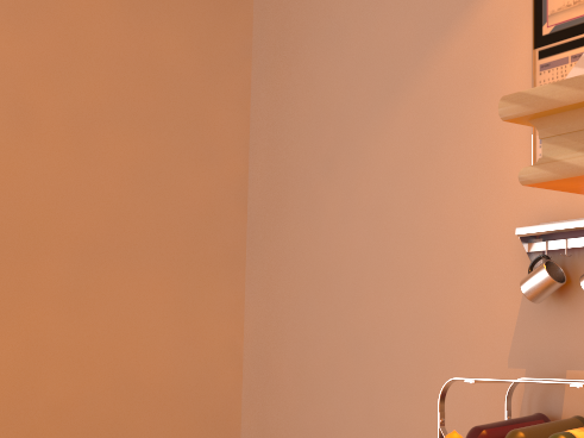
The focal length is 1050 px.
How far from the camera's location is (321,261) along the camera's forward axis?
124 inches

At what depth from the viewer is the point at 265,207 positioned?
11.4ft

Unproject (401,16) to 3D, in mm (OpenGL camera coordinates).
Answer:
(305, 564, -2929)

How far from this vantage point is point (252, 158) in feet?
11.7

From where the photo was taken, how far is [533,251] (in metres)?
2.36

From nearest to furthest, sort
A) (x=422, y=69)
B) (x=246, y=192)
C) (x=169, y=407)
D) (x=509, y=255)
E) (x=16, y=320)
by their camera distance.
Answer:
(x=509, y=255), (x=422, y=69), (x=16, y=320), (x=169, y=407), (x=246, y=192)

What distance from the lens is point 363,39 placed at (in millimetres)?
3078

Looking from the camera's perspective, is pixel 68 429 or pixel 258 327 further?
pixel 258 327

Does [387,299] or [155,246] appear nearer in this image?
[387,299]

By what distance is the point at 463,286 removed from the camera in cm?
260

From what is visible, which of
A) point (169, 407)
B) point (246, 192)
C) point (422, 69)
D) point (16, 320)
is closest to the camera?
point (422, 69)

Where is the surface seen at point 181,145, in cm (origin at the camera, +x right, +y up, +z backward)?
(-36, 24, -347)

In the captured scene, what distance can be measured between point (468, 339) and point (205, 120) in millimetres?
1346

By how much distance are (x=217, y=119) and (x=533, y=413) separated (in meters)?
1.63

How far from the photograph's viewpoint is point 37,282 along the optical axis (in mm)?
3179

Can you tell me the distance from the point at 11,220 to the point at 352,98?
1057 mm

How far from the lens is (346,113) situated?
3117mm

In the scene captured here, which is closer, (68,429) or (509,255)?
(509,255)

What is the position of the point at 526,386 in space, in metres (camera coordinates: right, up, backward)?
(0.54, -0.38, -2.38)

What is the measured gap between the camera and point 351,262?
303cm

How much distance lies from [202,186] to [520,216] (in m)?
1.34

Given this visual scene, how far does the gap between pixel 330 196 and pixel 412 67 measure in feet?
1.64

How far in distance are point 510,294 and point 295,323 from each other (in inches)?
37.6
